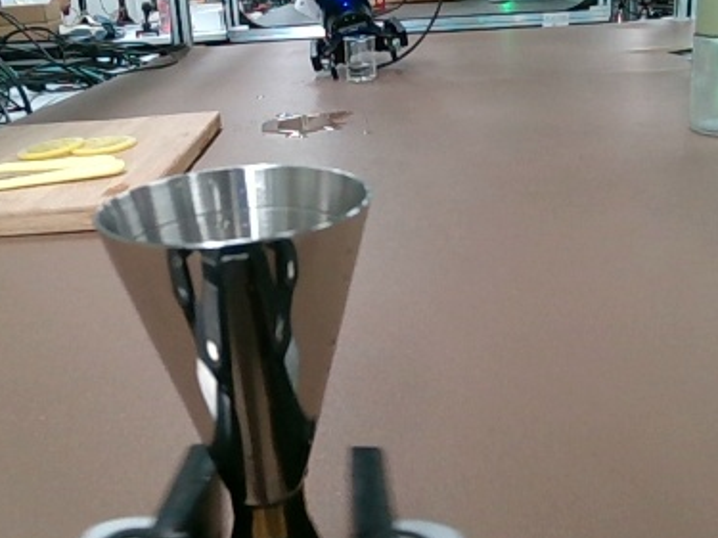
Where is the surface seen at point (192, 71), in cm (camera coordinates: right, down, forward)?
(-30.0, -35.4, 129.8)

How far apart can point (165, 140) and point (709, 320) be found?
1.585 feet

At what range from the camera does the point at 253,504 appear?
0.133 m

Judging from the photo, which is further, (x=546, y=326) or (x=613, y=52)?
(x=613, y=52)

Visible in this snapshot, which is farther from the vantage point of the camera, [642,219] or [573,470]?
[642,219]

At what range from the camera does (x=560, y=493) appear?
226mm

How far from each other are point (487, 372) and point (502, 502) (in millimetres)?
75

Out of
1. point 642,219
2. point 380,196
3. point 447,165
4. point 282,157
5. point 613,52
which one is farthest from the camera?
point 613,52

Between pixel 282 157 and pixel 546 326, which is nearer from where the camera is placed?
pixel 546 326

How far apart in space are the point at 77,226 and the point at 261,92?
58.7 centimetres

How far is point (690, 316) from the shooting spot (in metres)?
0.327

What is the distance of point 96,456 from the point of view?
25.3cm

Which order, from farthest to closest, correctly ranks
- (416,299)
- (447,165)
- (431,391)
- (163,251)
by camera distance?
(447,165) → (416,299) → (431,391) → (163,251)

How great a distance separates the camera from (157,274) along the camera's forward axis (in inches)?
4.35

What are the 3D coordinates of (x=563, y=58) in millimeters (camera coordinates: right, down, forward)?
(329, -340, 1183)

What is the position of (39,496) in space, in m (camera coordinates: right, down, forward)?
(-0.100, 0.071, 0.234)

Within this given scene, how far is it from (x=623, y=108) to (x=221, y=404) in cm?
73.2

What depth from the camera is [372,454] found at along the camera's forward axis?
158 mm

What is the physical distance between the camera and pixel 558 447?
0.247 metres

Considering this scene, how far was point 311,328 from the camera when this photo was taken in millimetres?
119

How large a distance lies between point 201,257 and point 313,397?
3.5 cm

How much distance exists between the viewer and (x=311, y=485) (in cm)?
23.5

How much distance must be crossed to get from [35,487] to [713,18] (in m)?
0.606
